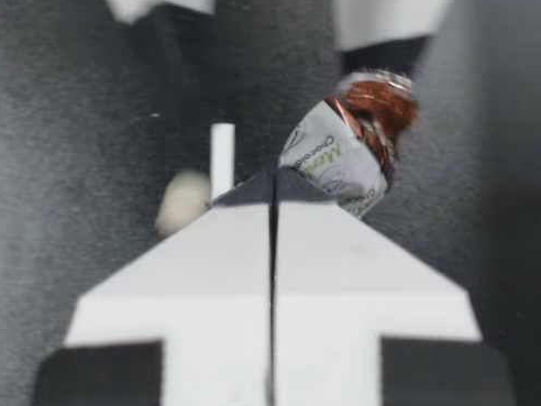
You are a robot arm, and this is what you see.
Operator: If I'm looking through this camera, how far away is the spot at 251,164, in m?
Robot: 0.321
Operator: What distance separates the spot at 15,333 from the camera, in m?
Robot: 0.288
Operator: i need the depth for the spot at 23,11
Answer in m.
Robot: 0.328
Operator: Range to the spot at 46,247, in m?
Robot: 0.299
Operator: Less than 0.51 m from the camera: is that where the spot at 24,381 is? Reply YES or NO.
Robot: YES
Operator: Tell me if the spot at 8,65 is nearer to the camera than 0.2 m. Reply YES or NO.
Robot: NO
